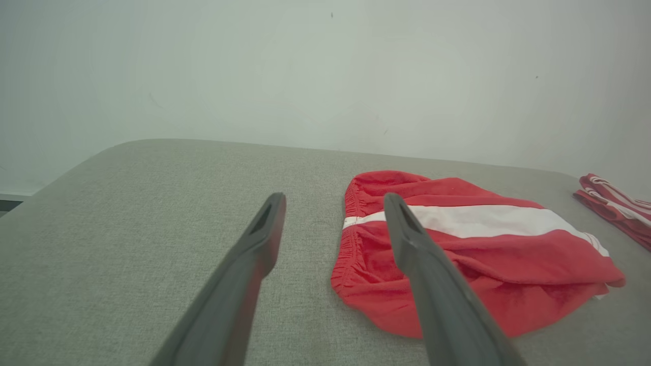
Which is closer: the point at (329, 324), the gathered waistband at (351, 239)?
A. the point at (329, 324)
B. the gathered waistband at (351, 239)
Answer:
A
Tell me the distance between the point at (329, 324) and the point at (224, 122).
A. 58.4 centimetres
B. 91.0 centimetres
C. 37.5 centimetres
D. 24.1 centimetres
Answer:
A
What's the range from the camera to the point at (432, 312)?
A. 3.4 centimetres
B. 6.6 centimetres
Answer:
B
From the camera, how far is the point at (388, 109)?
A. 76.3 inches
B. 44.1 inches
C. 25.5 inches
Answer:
C
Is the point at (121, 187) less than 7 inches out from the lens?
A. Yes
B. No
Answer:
B
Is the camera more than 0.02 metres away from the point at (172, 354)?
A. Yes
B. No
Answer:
A
